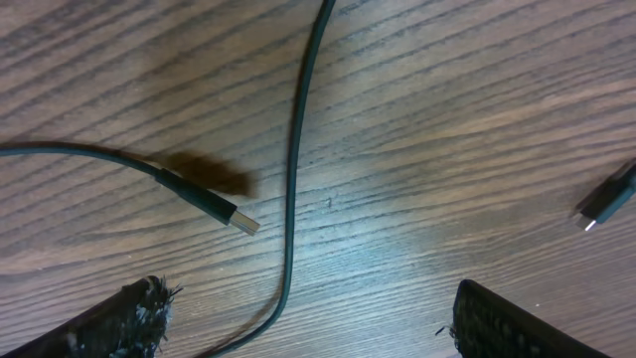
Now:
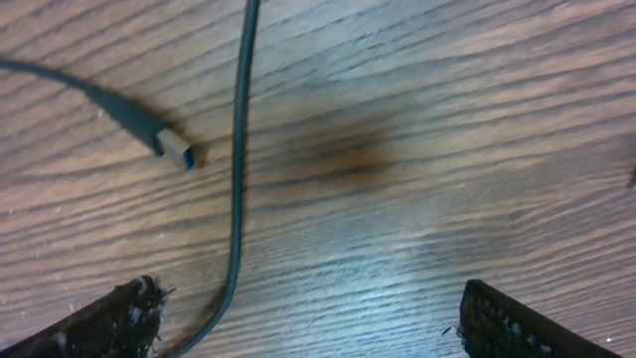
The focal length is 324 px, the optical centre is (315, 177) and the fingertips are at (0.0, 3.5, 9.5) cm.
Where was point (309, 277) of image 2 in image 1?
[339, 286]
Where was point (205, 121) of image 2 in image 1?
[256, 188]
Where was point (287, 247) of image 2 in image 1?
[323, 269]
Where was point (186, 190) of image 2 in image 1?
[241, 237]
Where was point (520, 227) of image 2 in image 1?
[493, 246]
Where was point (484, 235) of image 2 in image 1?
[467, 252]
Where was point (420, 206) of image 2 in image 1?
[425, 237]
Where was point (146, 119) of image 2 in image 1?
[212, 199]
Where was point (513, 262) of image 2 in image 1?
[484, 266]
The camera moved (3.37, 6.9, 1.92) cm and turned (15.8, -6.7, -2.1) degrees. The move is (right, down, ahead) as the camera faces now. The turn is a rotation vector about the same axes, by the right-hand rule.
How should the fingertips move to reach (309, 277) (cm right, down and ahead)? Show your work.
In image 1: (339, 286)
Lens distortion: small
With the camera's turn undone = (339, 286) rotated by (-15.8, 6.7, 2.1) degrees = (378, 404)
Disparity in y = 404 − 277 = 127 px
Pixels from centre = 404 − 177 = 227 px
Depth = (focal length × move down − pixels from centre × move ahead) ÷ disparity = (324 × 6.9 − 227 × 1.92) ÷ 127 = (2235.6 − 435.84) ÷ 127 = 1799.76 ÷ 127 = 14.2 cm
Right of the camera = (x − centre x) × depth ÷ focal length = (309 − 315) × 14.2 ÷ 324 = -0.3 cm
Down from the camera = (y − centre y) × depth ÷ focal length = (277 − 177) × 14.2 ÷ 324 = 4.4 cm
Offset = (right, down, depth) − fingertips = (-0.3, 4.4, 14.2) − (0.0, 3.5, 9.5) = (-0.3, 0.9, 4.7) cm
Between the fingers? no
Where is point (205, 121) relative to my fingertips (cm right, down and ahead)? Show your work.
In image 1: (256, 188)
Lens distortion: small
With the camera's turn undone = (256, 188) rotated by (-15.8, 6.7, 2.1) degrees = (291, 278)
Disparity in y = 278 − 121 = 157 px
Pixels from centre = 278 − 177 = 101 px
Depth = (focal length × move down − pixels from centre × move ahead) ÷ disparity = (324 × 6.9 − 101 × 1.92) ÷ 157 = (2235.6 − 193.92) ÷ 157 = 2041.68 ÷ 157 = 13.0 cm
Right of the camera = (x − centre x) × depth ÷ focal length = (205 − 315) × 13.0 ÷ 324 = -4.4 cm
Down from the camera = (y − centre y) × depth ÷ focal length = (121 − 177) × 13.0 ÷ 324 = -2.2 cm
Offset = (right, down, depth) − fingertips = (-4.4, -2.2, 13.0) − (0.0, 3.5, 9.5) = (-4.4, -5.7, 3.5) cm
Between the fingers? no
